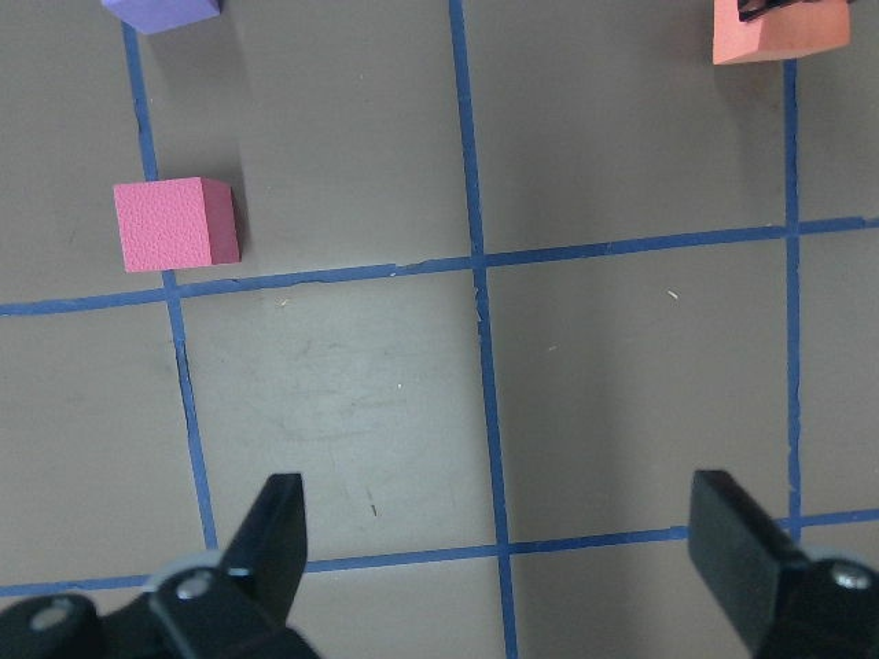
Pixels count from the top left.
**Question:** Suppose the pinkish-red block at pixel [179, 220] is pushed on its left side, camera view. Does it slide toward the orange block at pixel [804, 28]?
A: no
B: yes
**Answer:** B

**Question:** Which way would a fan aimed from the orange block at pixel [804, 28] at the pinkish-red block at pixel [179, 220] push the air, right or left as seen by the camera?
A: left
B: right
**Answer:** A

